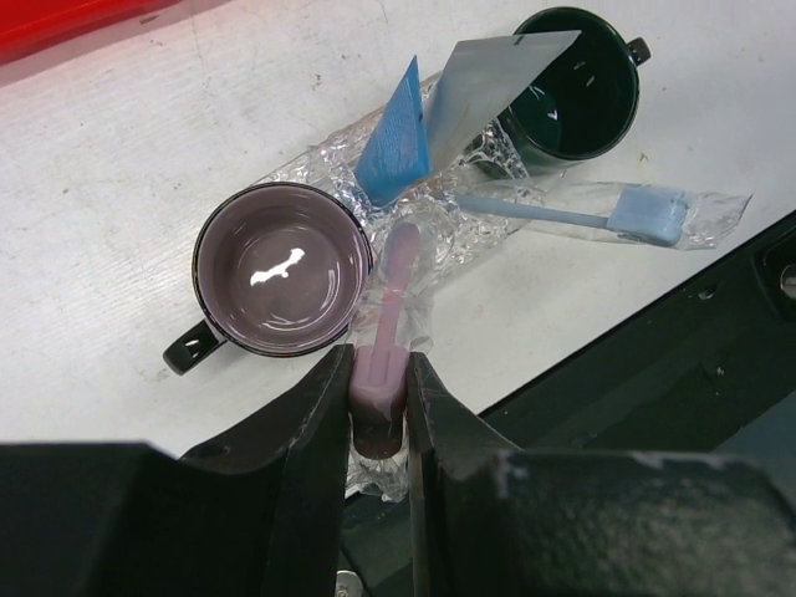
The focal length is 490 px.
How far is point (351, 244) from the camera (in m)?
0.27
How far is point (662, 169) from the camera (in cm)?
39.6
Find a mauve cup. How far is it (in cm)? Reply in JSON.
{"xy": [282, 258], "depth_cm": 32.2}
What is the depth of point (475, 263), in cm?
36.3
